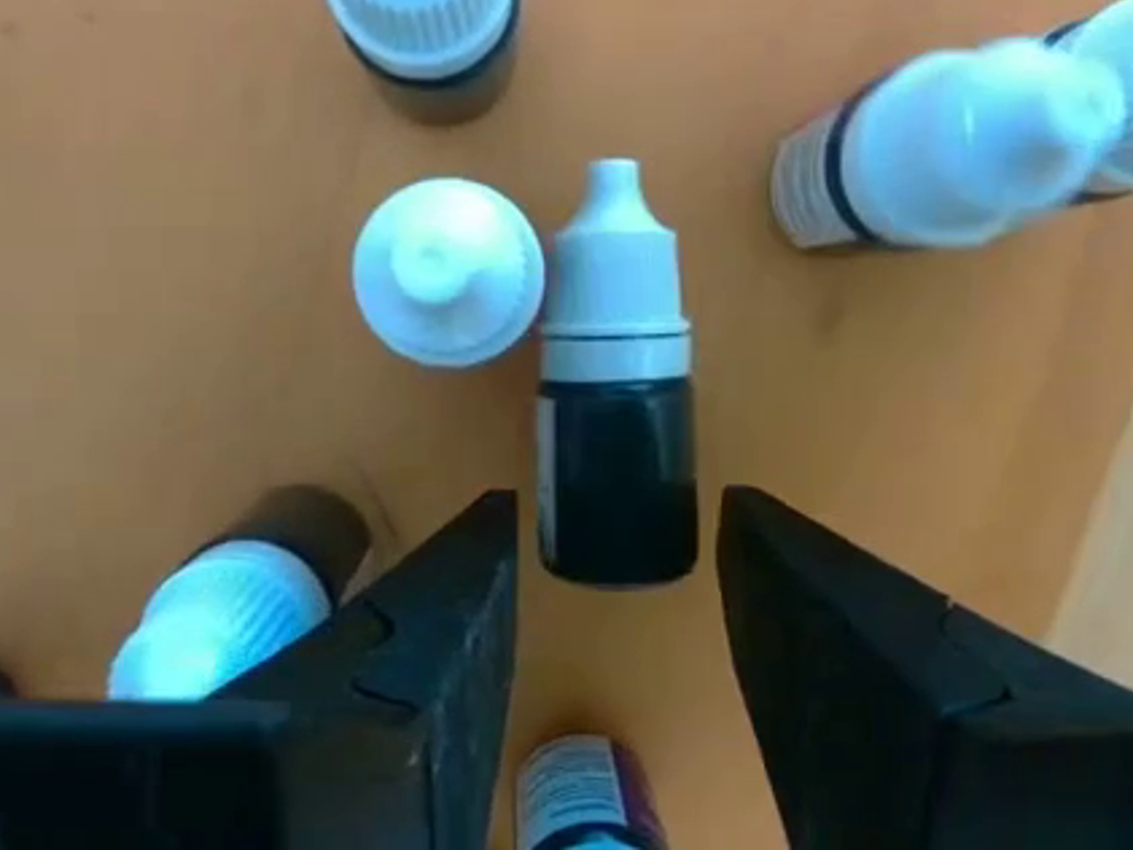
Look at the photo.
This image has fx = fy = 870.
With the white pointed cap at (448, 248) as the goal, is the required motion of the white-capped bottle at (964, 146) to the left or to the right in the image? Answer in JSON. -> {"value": "left"}
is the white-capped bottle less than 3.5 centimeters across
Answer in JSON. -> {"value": true}
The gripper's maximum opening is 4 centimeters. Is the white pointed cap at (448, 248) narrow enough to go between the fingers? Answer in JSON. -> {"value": true}
